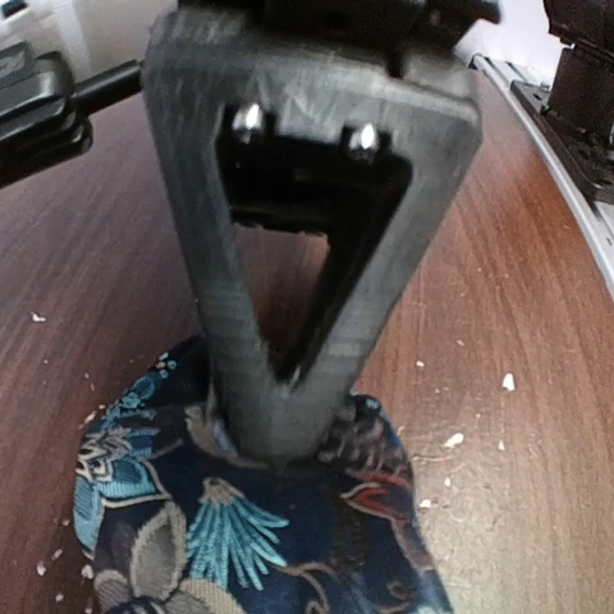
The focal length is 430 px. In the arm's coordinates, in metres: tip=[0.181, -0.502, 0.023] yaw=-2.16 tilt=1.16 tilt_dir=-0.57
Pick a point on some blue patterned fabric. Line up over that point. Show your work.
Blue patterned fabric: pixel (188, 527)
Where the gripper would land: (271, 543)
Error right in the picture ≈ -0.014 m
Error up in the picture ≈ -0.004 m
Picture right, in the arm's axes = (cos(yaw), sin(yaw)) = (cos(-2.16), sin(-2.16)) = (-0.556, -0.831)
Picture up, in the arm's axes = (-sin(yaw), cos(yaw)) = (0.831, -0.556)
Move = error right × picture right + error up × picture up = -0.014 × (-0.556, -0.831) + (-0.004) × (0.831, -0.556) = (0.004, 0.014) m
Goal = tip + move = (0.181, -0.502) + (0.004, 0.014) = (0.185, -0.488) m
Length of the move = √(0.004² + 0.014²) = 0.015 m
Lined up already (within 0.02 m)? 0.015 < 0.02, so yes
